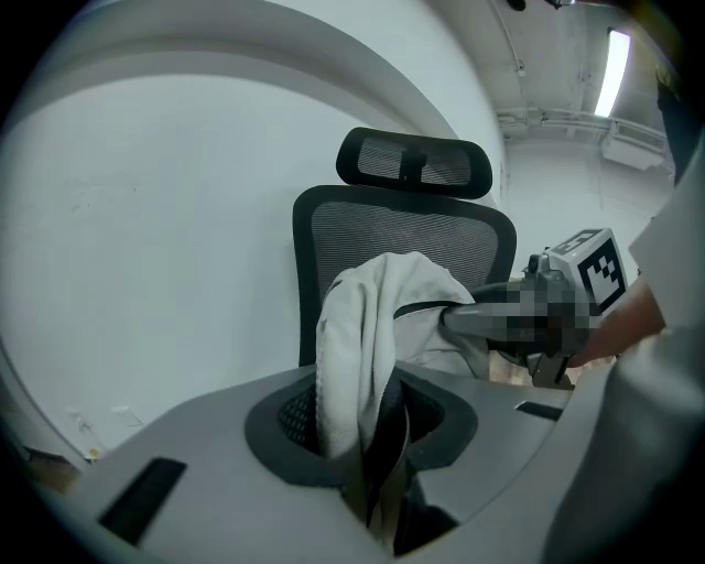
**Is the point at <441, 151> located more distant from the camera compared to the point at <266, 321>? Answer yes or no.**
No

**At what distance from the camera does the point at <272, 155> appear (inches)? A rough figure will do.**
13 inches

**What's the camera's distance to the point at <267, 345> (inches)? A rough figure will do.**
17 inches

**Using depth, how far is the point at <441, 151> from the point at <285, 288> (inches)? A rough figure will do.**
21 inches

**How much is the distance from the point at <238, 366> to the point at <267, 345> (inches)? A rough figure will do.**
4 inches

